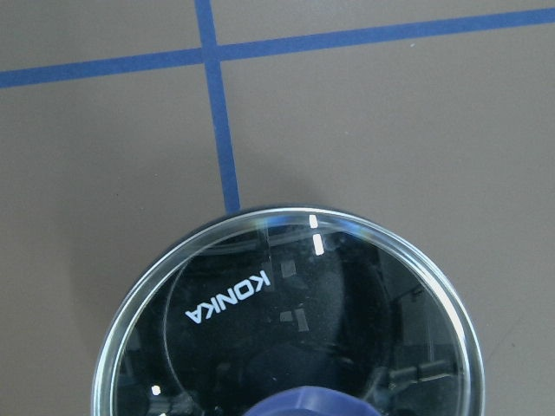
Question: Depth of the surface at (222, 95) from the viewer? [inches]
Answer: 10.3 inches from the camera.

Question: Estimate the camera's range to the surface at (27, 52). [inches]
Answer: Maybe 9.9 inches.

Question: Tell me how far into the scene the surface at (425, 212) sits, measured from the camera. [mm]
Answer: I'd estimate 276 millimeters.

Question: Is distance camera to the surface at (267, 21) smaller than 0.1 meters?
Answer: no

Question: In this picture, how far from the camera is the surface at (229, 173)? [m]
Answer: That's 0.265 meters.

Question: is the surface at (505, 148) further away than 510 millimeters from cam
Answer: no

